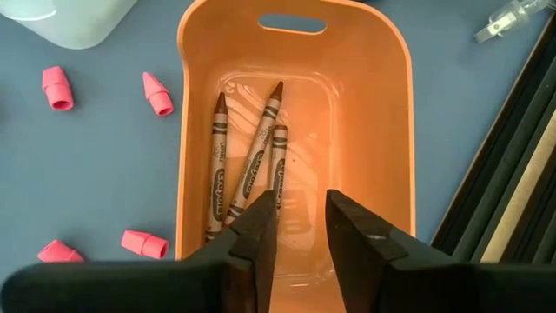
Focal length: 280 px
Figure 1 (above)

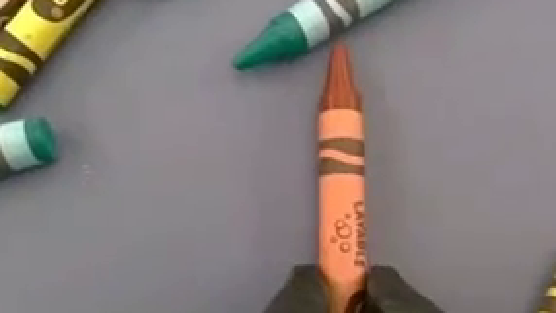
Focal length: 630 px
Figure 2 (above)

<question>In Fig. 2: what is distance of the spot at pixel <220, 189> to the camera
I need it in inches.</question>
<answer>Roughly 5 in.</answer>
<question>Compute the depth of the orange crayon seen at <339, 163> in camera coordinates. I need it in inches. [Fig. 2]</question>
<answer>Roughly 4 in.</answer>
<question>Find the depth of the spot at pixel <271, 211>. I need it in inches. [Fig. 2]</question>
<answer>Roughly 4 in.</answer>
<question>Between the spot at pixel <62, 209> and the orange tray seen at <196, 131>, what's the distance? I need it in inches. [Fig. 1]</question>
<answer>Roughly 3 in.</answer>
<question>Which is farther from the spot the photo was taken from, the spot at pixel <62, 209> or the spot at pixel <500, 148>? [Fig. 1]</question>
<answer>The spot at pixel <500, 148>.</answer>
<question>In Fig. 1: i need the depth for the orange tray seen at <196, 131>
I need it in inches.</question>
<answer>Roughly 6 in.</answer>
